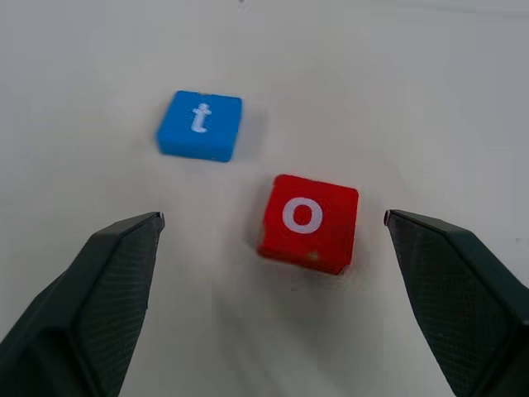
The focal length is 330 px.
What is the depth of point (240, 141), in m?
0.15
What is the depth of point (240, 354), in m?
0.10
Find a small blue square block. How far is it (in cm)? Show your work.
Position in the image: (199, 128)
Opposite edges: (163, 121), (237, 130)
Size in the image = √((237 − 163)² + (130 − 121)²) = 75 px
Actual size ≈ 3.3 cm
Distance = focal length × actual size ÷ size in the image = 330 × 3.3 ÷ 75 = 14.5 cm
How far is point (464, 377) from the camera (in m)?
0.07
